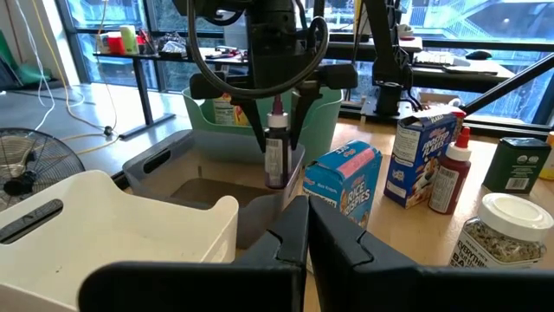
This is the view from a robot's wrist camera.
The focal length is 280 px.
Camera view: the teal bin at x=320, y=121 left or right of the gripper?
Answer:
right
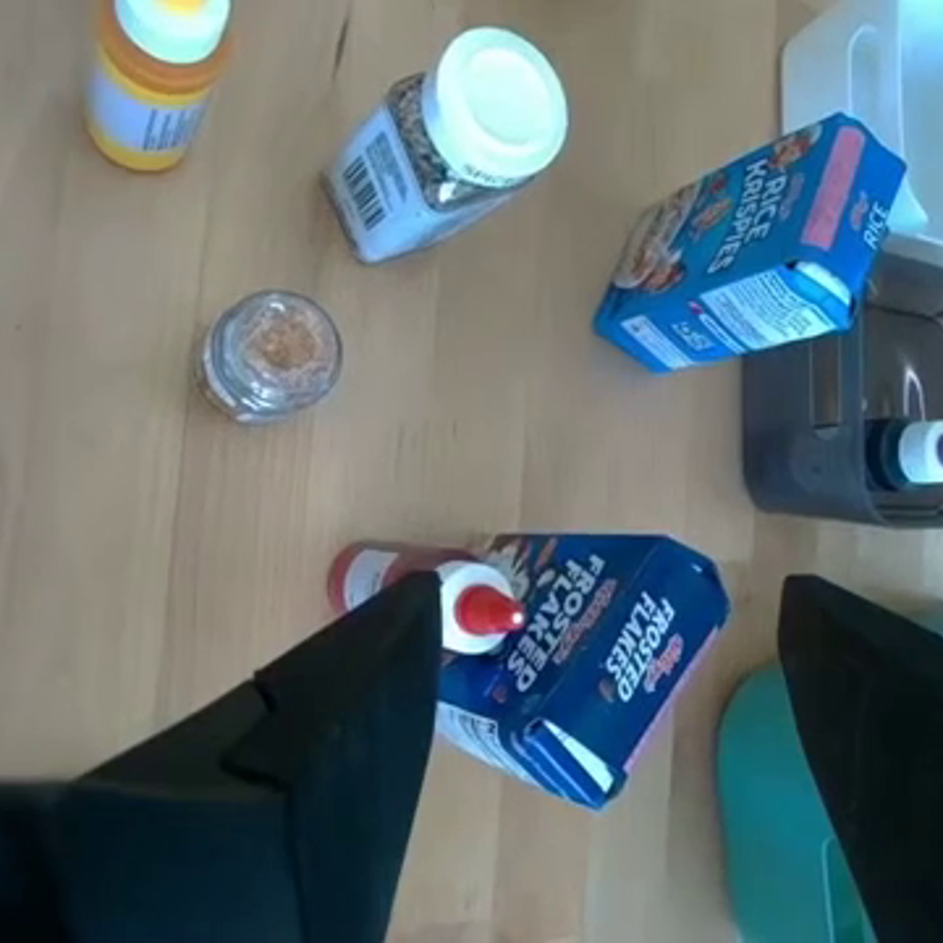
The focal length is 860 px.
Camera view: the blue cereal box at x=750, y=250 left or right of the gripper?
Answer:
right
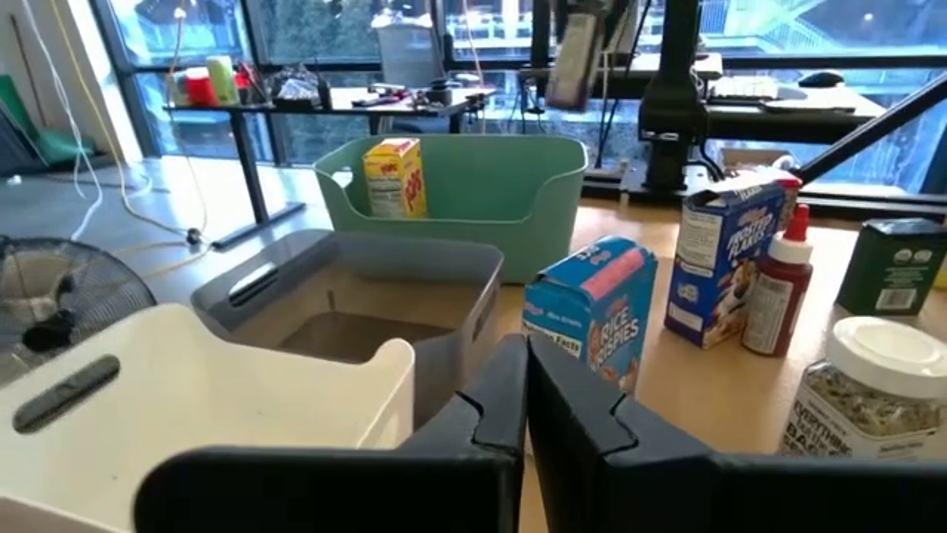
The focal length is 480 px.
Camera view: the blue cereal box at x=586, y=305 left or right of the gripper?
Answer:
right
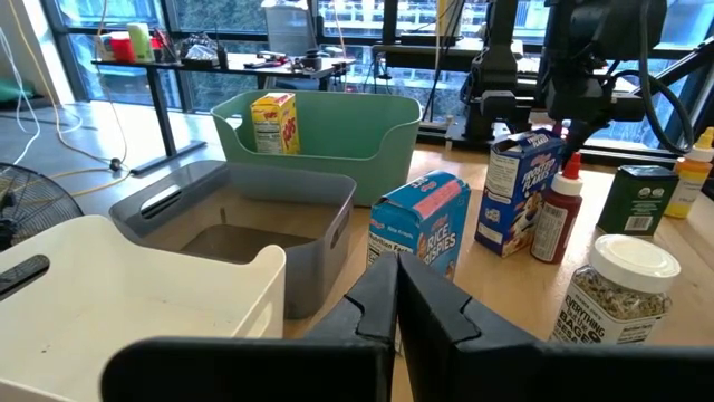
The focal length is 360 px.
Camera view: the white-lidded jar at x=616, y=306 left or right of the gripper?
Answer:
right
